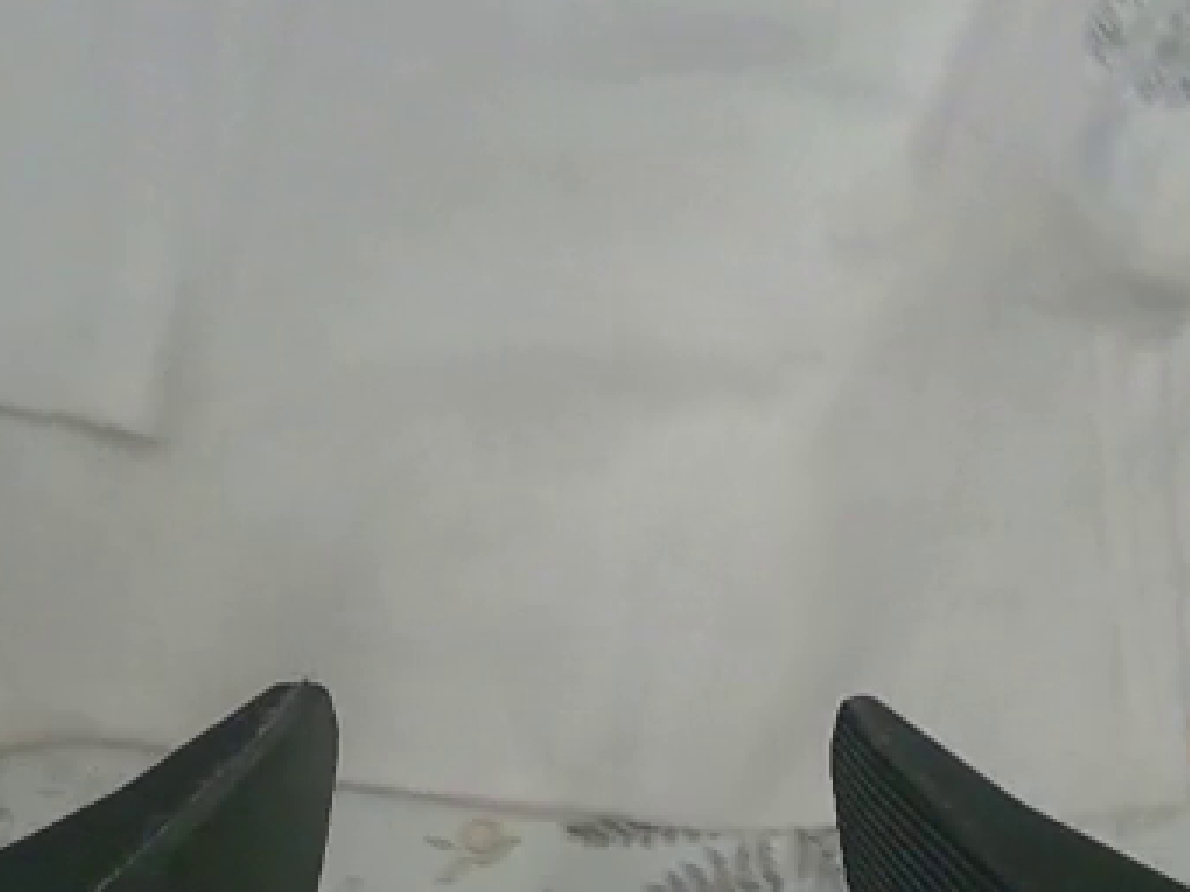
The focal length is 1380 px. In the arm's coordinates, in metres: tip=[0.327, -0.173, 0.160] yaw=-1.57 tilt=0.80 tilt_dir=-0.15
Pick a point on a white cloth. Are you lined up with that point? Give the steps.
White cloth: pixel (701, 330)
Going straight down, the gripper lands at: (474, 581)
Gap right in the image ≈ 0.049 m
Gap up in the image ≈ 0.053 m
Image right, in the arm's axes = (cos(yaw), sin(yaw)) = (cos(-1.57), sin(-1.57)) = (0.001, -1.000)
Image up, in the arm's axes = (-sin(yaw), cos(yaw)) = (1.000, 0.001)
Move = gap right × image right + gap up × image up = 0.049 × (0.001, -1.000) + 0.053 × (1.000, 0.001) = (0.053, -0.049) m
New position = tip + move = (0.327, -0.173) + (0.053, -0.049) = (0.380, -0.222) m
Length of the move = √(0.053² + (-0.049)²) = 0.072 m
Lined up (within 0.02 m)? 0.072 ≥ 0.02, so no
